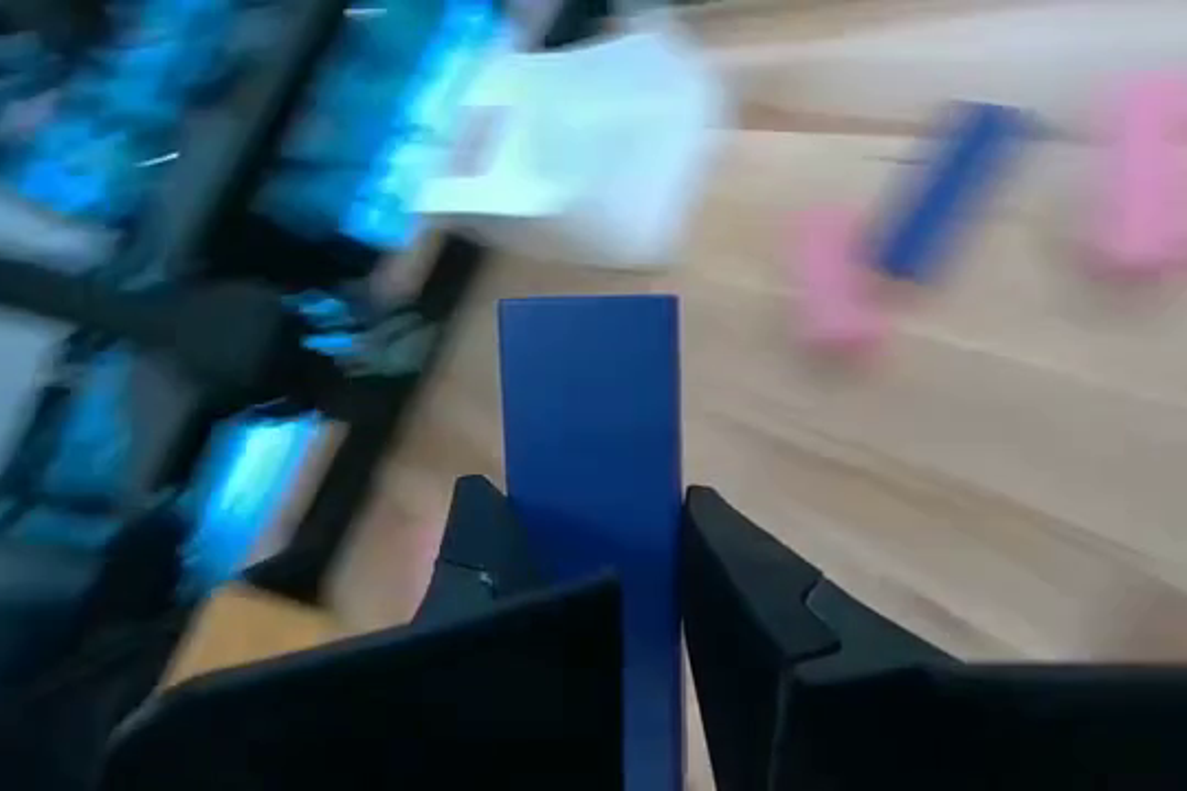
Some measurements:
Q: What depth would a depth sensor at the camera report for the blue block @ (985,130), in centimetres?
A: 28.3 centimetres
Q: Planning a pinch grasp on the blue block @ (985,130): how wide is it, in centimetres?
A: 2.5 centimetres
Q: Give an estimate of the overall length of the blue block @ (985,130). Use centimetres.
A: 7.7 centimetres
